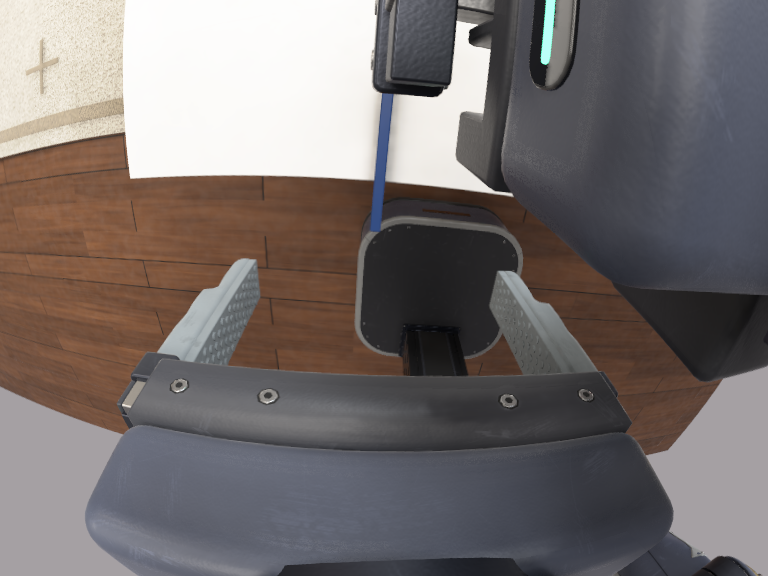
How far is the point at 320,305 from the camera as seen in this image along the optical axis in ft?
4.46

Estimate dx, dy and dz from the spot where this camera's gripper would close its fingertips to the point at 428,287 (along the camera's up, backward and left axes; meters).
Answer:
(-0.001, -0.863, -0.131)

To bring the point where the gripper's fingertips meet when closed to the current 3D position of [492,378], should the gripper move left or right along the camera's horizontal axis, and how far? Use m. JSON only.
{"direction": "right", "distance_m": 0.028}

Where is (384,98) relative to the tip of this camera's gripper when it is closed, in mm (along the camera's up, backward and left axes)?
(190, -166, -3)

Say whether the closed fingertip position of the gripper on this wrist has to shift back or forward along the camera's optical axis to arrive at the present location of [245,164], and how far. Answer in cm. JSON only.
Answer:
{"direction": "forward", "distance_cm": 21.1}

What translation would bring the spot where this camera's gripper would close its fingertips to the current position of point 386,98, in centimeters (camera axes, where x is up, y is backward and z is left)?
(19.0, -16.6, -0.6)

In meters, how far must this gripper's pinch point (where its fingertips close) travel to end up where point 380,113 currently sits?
0.25

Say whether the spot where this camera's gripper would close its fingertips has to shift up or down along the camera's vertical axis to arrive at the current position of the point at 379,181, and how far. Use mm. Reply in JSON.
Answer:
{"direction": "up", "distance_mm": 113}

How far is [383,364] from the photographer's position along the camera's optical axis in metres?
1.52

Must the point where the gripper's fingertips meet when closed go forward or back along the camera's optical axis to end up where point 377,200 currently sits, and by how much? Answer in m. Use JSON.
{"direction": "forward", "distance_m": 0.223}

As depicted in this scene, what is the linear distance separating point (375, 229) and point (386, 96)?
14.9 centimetres

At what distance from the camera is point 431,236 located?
0.95 meters

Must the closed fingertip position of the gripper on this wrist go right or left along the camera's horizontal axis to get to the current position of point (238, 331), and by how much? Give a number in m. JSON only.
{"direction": "left", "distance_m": 0.054}

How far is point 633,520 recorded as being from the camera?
0.04 metres

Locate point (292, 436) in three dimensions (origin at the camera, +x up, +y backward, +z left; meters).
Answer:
(-0.027, -0.060, 0.017)

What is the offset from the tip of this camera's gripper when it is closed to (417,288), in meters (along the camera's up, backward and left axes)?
(-0.003, -0.865, -0.099)

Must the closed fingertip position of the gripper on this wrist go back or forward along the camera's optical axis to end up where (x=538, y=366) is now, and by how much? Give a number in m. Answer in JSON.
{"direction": "back", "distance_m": 0.048}

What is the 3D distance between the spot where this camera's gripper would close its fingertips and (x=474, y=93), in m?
0.28
